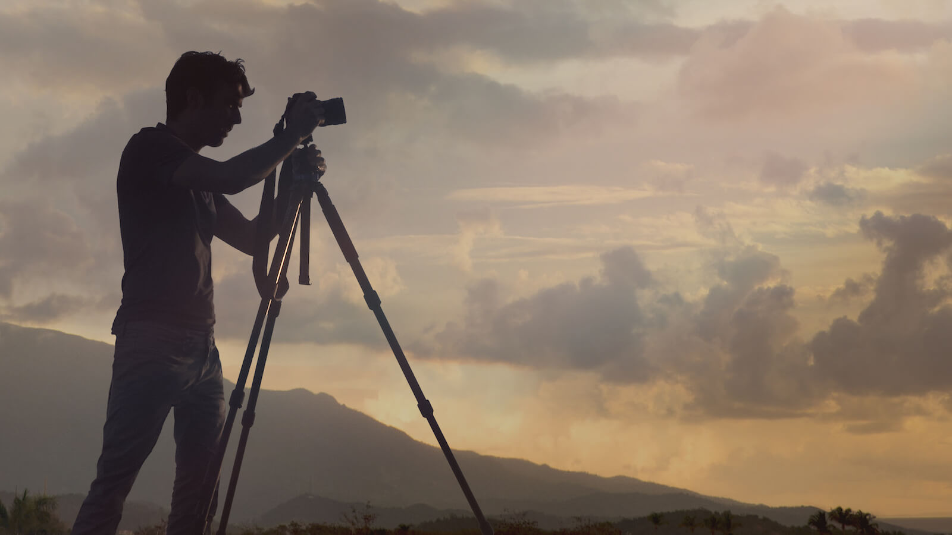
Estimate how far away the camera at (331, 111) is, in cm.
467.2
